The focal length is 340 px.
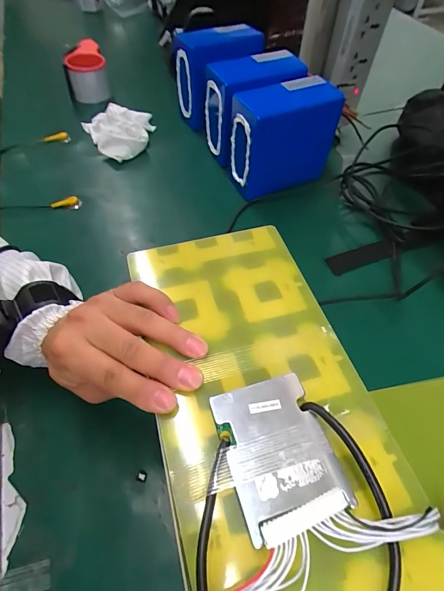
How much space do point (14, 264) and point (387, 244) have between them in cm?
48.3

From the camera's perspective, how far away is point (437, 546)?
0.18m

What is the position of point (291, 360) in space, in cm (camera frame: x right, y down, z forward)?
(5.0, 4.7, 24.4)

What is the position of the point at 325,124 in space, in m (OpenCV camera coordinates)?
(0.162, -0.268, 0.531)

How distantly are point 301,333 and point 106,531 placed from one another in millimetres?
249

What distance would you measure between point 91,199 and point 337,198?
41.4 centimetres

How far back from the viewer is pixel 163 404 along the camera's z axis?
0.702ft

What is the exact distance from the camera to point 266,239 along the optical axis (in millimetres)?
313

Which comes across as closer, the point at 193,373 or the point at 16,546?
the point at 193,373

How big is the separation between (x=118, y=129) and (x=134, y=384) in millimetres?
537

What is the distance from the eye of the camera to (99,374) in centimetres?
22.0

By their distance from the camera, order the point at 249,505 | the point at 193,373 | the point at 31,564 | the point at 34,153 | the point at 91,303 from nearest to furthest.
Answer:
the point at 249,505
the point at 193,373
the point at 91,303
the point at 31,564
the point at 34,153

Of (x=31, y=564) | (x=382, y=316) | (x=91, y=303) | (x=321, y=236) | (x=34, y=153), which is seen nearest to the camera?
(x=91, y=303)

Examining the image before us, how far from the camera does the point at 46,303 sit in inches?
11.95

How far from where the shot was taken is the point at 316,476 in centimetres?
19.0

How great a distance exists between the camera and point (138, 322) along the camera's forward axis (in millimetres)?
244

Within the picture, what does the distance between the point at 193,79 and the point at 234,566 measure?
0.74 m

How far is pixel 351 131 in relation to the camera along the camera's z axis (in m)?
0.67

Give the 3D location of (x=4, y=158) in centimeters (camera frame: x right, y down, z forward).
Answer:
(-38.9, -24.5, 60.9)

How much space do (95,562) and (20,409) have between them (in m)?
0.17

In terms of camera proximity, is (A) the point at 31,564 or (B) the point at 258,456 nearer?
(B) the point at 258,456

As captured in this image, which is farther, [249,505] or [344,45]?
[344,45]

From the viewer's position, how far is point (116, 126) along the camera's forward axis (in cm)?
60.7
